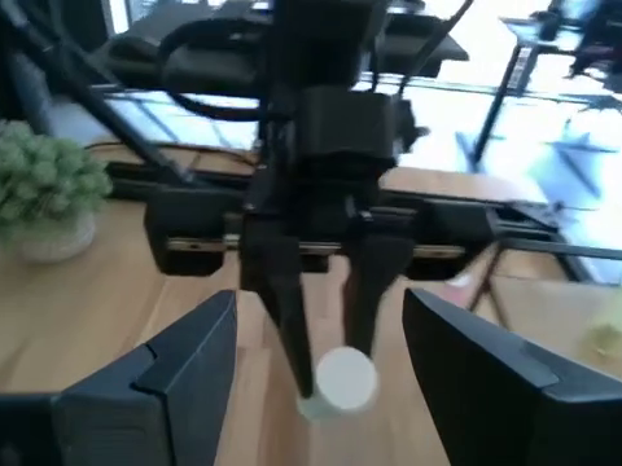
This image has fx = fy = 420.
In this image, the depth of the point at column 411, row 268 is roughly 257 millimeters.
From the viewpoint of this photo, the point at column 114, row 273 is 472 millimeters away.
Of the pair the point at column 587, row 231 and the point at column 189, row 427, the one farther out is the point at column 587, row 231.
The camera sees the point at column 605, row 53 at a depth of 2160 millimeters.
